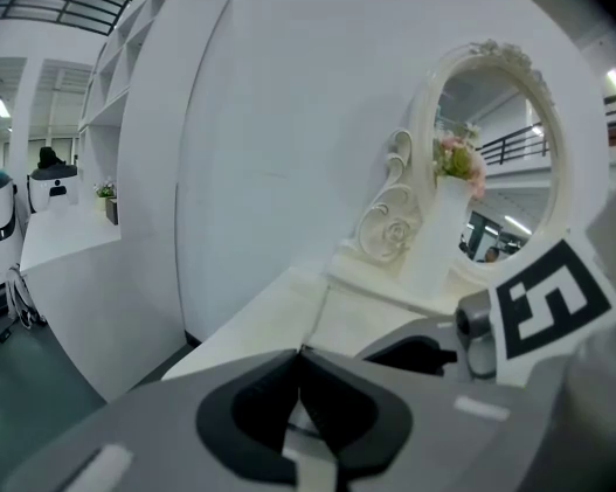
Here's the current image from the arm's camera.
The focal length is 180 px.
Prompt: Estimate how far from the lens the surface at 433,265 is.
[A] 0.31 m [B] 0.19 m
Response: [A] 0.31 m

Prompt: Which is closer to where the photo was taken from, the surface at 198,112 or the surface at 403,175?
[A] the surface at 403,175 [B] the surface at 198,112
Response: [A] the surface at 403,175

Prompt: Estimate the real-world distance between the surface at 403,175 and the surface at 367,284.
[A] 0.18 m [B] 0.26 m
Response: [B] 0.26 m

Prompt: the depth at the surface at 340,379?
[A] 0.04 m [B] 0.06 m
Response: [B] 0.06 m

